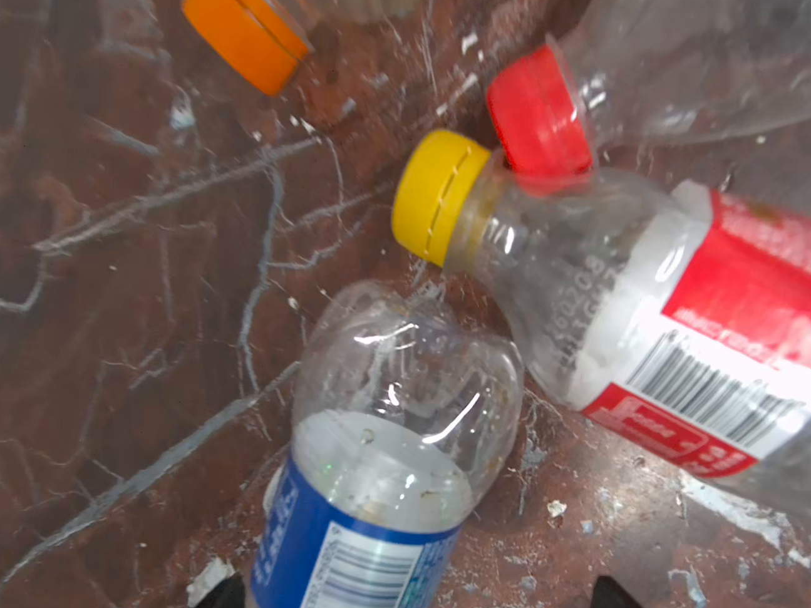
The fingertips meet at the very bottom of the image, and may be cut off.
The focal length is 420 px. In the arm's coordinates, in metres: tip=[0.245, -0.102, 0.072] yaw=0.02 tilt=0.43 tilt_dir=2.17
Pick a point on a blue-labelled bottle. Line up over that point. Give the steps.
Blue-labelled bottle: pixel (359, 587)
Where the gripper would land: (427, 567)
Error right in the image ≈ -0.016 m
Error up in the image ≈ -0.003 m
Image right, in the arm's axes = (cos(yaw), sin(yaw)) = (cos(0.02), sin(0.02)) = (1.000, 0.020)
Image up, in the arm's axes = (-sin(yaw), cos(yaw)) = (-0.020, 1.000)
Move = error right × image right + error up × image up = -0.016 × (1.000, 0.020) + (-0.003) × (-0.020, 1.000) = (-0.016, -0.003) m
New position = tip + move = (0.245, -0.102) + (-0.016, -0.003) = (0.229, -0.105) m
Distance to move = √((-0.016)² + (-0.003)²) = 0.016 m
Lined up before the move (within 0.02 m)? 0.016 < 0.02, so yes
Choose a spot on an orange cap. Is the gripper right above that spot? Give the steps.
Orange cap: pixel (238, 23)
Where the gripper would land: (427, 567)
Error right in the image ≈ -0.052 m
Error up in the image ≈ 0.132 m
Image right, in the arm's axes = (cos(yaw), sin(yaw)) = (cos(0.02), sin(0.02)) = (1.000, 0.020)
Image up, in the arm's axes = (-sin(yaw), cos(yaw)) = (-0.020, 1.000)
Move = error right × image right + error up × image up = -0.052 × (1.000, 0.020) + 0.132 × (-0.020, 1.000) = (-0.055, 0.131) m
New position = tip + move = (0.245, -0.102) + (-0.055, 0.131) = (0.190, 0.029) m
Distance to move = √((-0.055)² + 0.131²) = 0.142 m
Lined up (within 0.02 m)? 0.142 ≥ 0.02, so no
